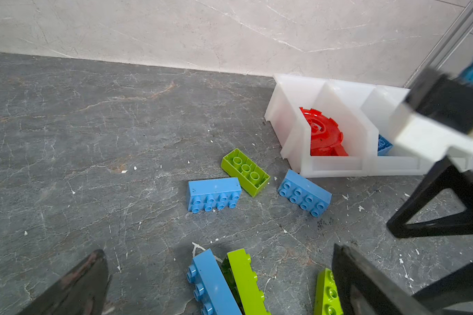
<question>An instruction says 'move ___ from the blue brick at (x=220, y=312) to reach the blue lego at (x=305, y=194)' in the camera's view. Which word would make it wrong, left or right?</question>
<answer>left</answer>
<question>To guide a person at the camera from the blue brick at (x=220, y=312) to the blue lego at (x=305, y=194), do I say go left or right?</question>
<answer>right</answer>
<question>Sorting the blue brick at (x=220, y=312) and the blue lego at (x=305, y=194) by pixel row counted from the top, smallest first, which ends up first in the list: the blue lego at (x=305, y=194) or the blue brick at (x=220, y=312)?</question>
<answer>the blue lego</answer>
